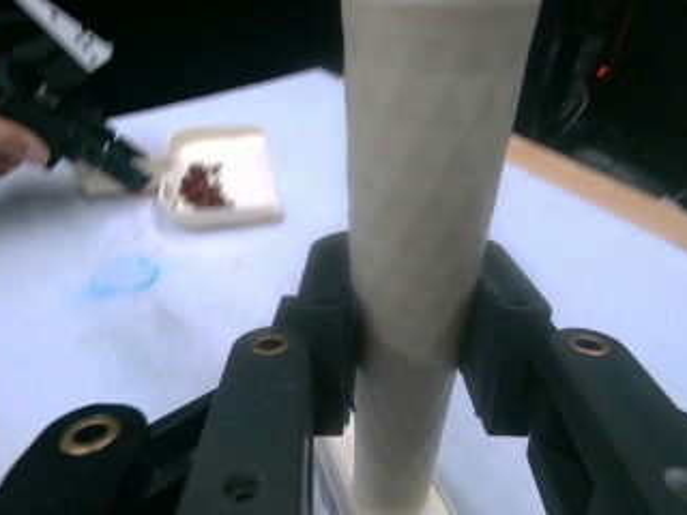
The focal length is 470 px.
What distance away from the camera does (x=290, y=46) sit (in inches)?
57.00

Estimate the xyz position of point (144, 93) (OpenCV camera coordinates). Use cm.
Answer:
(-50.8, -42.2, 121.7)

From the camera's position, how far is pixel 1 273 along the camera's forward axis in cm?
37.0

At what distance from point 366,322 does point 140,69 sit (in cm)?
129.8

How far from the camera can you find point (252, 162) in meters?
0.504

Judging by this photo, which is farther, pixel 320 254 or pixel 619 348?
pixel 320 254

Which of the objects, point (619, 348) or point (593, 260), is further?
point (593, 260)

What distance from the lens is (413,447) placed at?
103mm

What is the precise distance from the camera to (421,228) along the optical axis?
71 millimetres

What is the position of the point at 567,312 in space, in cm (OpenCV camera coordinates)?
(16.5, 4.0, 33.5)

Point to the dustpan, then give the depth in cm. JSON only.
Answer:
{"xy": [220, 179], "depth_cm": 47.3}

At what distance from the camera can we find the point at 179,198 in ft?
1.467

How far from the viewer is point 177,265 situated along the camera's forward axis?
1.238 feet

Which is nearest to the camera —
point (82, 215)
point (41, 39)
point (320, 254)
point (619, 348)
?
point (619, 348)

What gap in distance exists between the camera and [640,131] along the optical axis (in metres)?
1.686

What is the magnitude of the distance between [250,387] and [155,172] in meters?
0.448

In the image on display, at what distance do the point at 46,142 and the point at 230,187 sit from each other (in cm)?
15.4

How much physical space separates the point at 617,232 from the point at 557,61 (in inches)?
60.97
